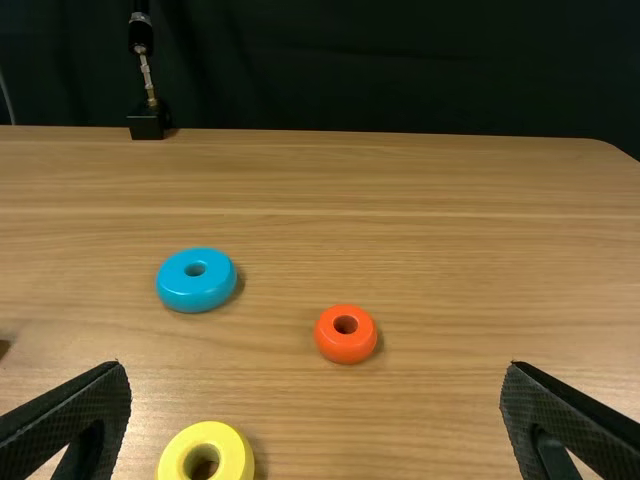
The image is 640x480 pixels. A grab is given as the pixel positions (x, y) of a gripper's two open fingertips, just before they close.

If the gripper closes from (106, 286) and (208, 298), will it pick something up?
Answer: No

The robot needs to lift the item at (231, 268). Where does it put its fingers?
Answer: [[144, 297], [249, 274]]

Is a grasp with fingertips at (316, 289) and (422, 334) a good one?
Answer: No

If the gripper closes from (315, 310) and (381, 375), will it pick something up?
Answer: Yes

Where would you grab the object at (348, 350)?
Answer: [[299, 335], [389, 347]]

